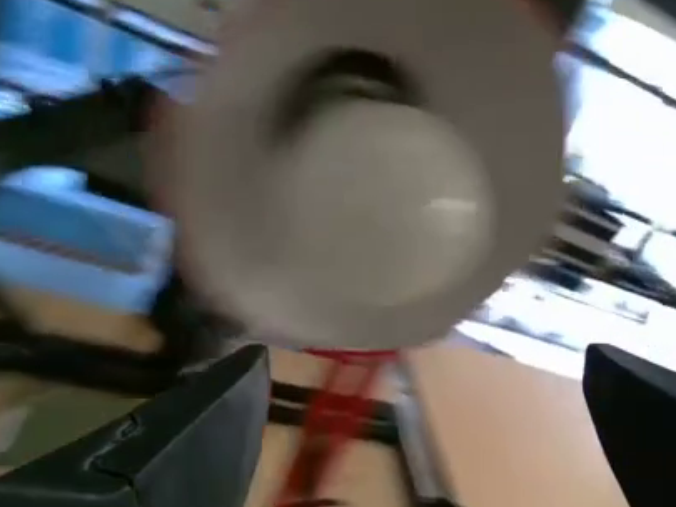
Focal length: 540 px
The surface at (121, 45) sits 2.63 m from the camera.
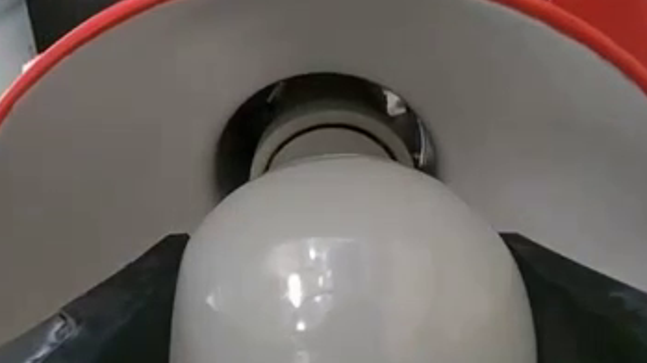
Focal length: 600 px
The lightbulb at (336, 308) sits 0.08 m from the camera.
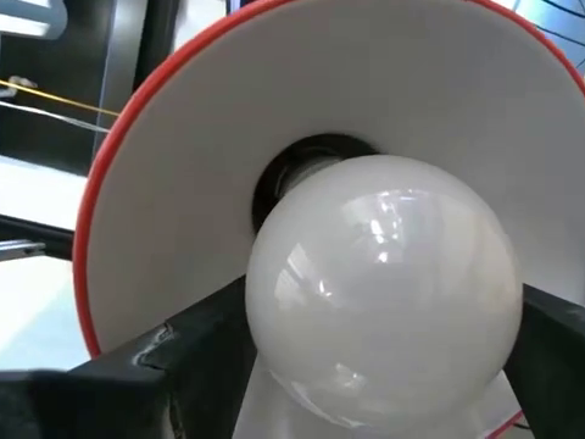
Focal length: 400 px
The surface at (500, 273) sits 0.07 m from the camera.
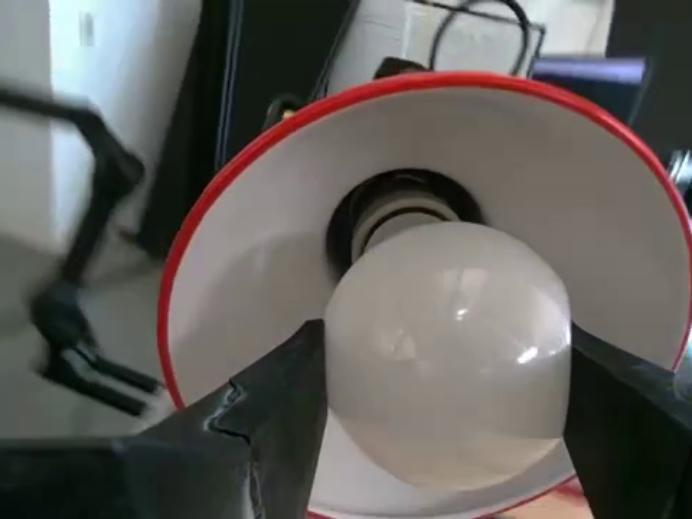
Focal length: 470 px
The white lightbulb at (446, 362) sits 0.09 m from the camera.
